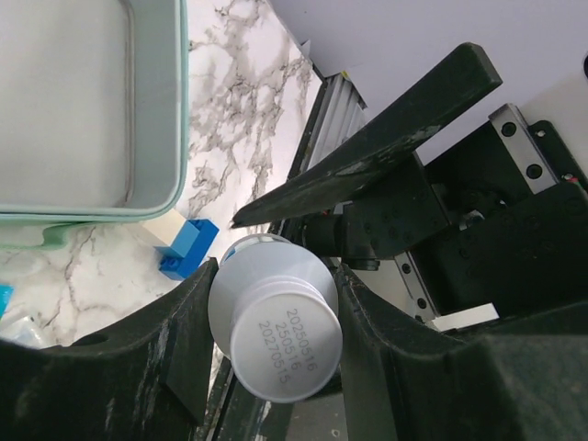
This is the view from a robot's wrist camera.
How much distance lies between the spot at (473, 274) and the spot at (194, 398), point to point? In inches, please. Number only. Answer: 5.0
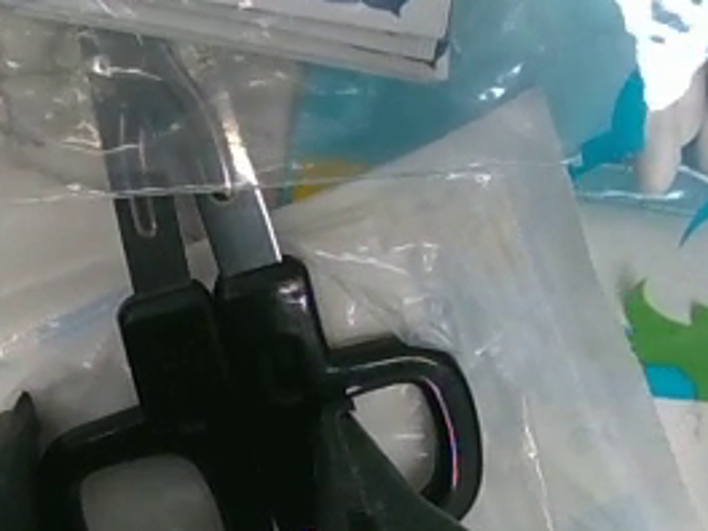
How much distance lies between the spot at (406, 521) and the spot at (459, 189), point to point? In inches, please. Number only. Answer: 2.1
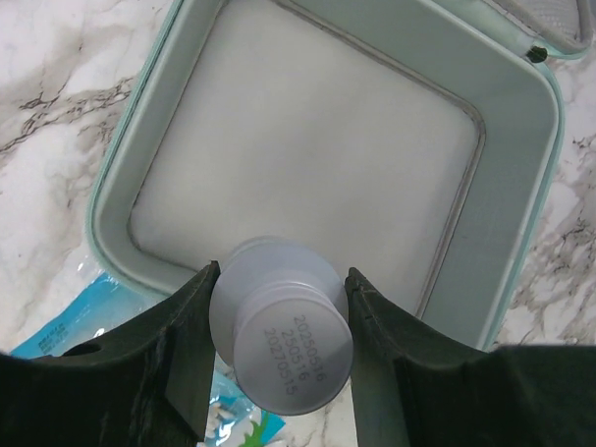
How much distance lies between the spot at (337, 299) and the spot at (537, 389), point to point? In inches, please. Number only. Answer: 3.5
